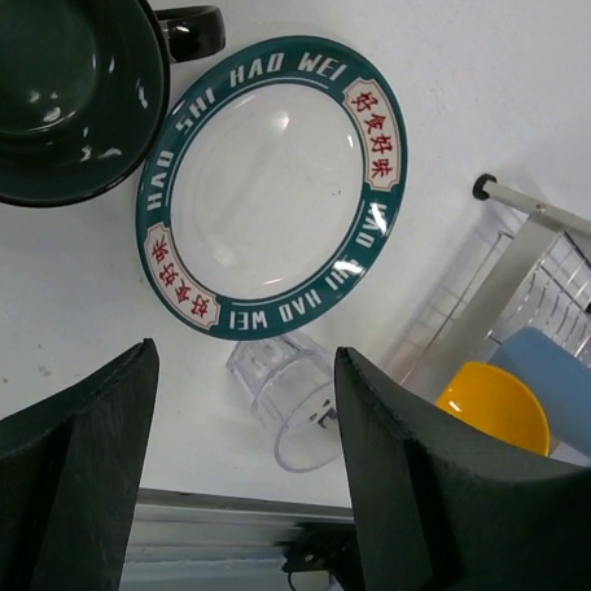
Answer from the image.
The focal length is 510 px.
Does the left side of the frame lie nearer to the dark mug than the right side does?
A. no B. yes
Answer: B
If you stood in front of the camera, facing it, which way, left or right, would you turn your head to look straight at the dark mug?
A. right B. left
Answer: A
